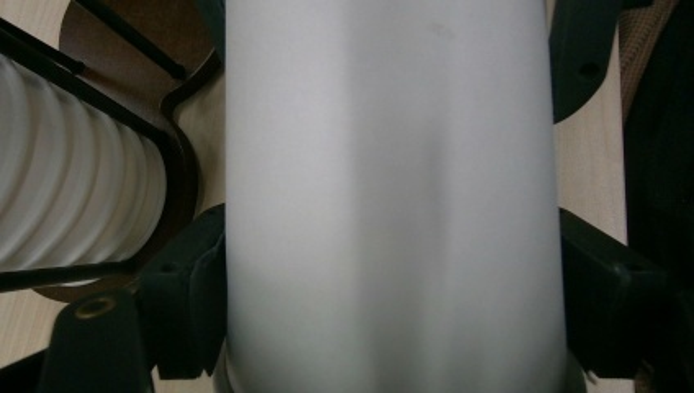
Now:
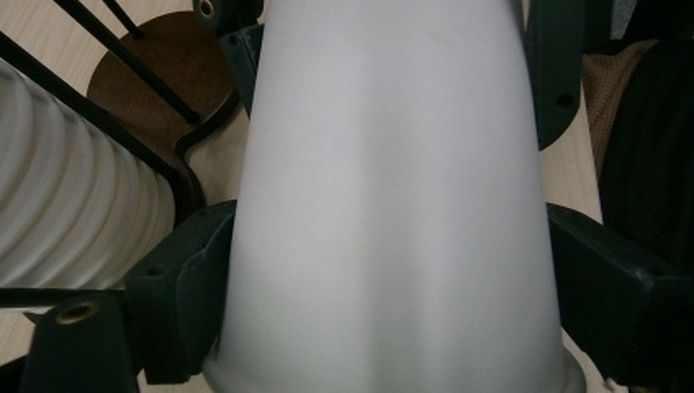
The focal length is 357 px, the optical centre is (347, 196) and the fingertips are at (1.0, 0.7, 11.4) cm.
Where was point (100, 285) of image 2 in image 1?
[94, 259]
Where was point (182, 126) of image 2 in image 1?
[167, 82]
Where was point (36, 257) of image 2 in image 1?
[18, 240]
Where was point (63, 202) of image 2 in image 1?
[37, 179]
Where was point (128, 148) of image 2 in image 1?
[106, 111]
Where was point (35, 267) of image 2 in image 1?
[19, 249]
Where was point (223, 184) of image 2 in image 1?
[216, 146]
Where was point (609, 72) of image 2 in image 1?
[648, 10]
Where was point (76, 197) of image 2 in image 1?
[51, 173]
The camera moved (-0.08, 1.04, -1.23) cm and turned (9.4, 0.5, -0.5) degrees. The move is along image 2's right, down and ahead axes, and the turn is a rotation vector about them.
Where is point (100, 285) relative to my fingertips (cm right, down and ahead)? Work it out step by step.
Same point in image 1: (94, 259)
Lens distortion: small
Corrected for the turn = (94, 259) rotated by (-9.4, -0.5, 0.5) degrees = (77, 320)
Shift in y = 320 - 285 = 35 px
Pixels from centre = 320 - 196 = 124 px
Depth = (focal length × move down - pixels from centre × move ahead) / shift = (357 × 1.04 - 124 × (-1.23)) / 35 = (371.28 - (-152.52)) / 35 = 523.8 / 35 = 15.0 cm
Right of the camera = (x - centre x) × depth / focal length = (100 - 347) × 15.0 / 357 = -10.4 cm
Down from the camera = (y - centre y) × depth / focal length = (285 - 196) × 15.0 / 357 = 3.7 cm
From the fingertips = (right, down, depth) - fingertips = (-10.4, 3.7, 15.0) - (1.0, 0.7, 11.4) = (-11.4, 3.0, 3.6) cm
Between the fingers? no
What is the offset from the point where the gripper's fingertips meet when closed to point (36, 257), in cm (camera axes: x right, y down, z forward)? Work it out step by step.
Same point in image 1: (18, 240)
Lens distortion: small
Corrected for the turn = (18, 240) rotated by (-9.4, -0.5, 0.5) degrees = (0, 299)
Shift in y = 299 - 257 = 42 px
Pixels from centre = 299 - 196 = 103 px
Depth = (focal length × move down - pixels from centre × move ahead) / shift = (357 × 1.04 - 103 × (-1.23)) / 42 = (371.28 - (-126.69)) / 42 = 497.97 / 42 = 11.9 cm
Right of the camera = (x - centre x) × depth / focal length = (36 - 347) × 11.9 / 357 = -10.4 cm
Down from the camera = (y - centre y) × depth / focal length = (257 - 196) × 11.9 / 357 = 2.0 cm
From the fingertips = (right, down, depth) - fingertips = (-10.4, 2.0, 11.9) - (1.0, 0.7, 11.4) = (-11.4, 1.3, 0.5) cm
Between the fingers? no
